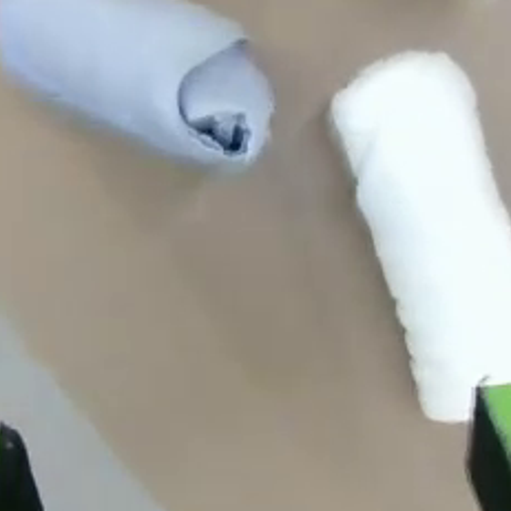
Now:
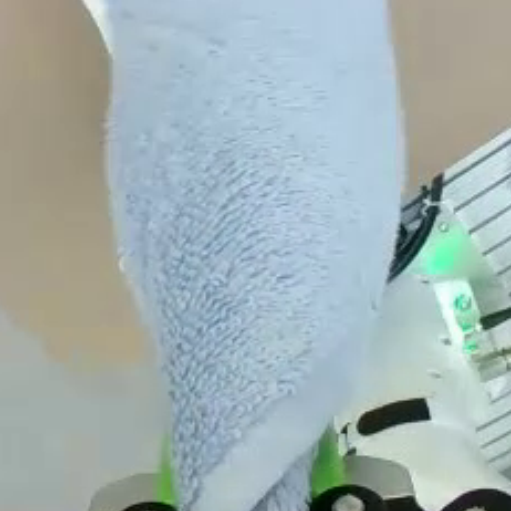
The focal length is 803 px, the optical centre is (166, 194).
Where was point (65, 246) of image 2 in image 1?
[290, 479]
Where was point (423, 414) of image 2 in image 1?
out of view
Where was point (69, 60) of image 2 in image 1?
[319, 277]
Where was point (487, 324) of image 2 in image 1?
out of view
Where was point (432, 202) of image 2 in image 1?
out of view
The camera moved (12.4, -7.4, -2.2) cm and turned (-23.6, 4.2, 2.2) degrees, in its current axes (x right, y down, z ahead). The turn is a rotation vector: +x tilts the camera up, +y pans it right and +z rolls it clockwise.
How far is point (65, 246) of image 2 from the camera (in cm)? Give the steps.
In image 1: (290, 479)
Lens distortion: too large to triangulate
Estimated depth ≈ 59.3 cm
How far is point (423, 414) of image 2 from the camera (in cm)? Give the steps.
In image 1: out of view, so can't triangulate
Estimated depth ≈ 57.8 cm
